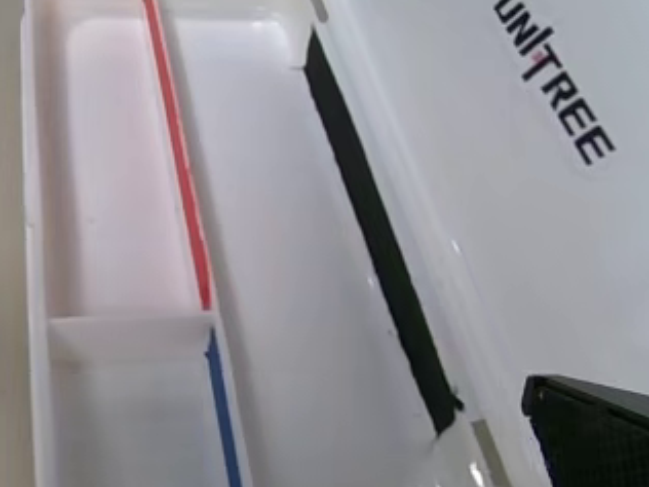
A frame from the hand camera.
> Say which is more distant from the camera: the point at 409,428 or the point at 257,177.
point at 257,177
> Tell me: the point at 276,294 or the point at 140,440, which is nearer the camera?
point at 140,440
> Between the point at 321,288 and the point at 592,19, which is further from where the shot was taken?
point at 321,288
> Please determine how far apart the point at 257,177 and the point at 321,288 are. Report lengths in mm. Roughly is fine. Leave out the unit.
40
